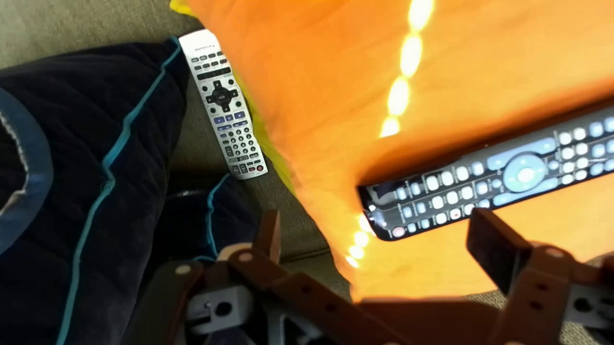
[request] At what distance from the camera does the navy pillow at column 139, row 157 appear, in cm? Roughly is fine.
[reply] 31 centimeters
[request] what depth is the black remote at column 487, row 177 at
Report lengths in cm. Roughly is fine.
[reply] 22 centimeters
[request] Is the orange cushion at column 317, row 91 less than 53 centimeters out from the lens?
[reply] yep
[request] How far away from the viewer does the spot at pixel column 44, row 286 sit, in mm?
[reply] 189 millimeters
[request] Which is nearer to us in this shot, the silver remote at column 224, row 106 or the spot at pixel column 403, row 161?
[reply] the spot at pixel column 403, row 161
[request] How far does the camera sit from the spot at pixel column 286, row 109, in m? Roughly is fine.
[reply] 0.25 meters
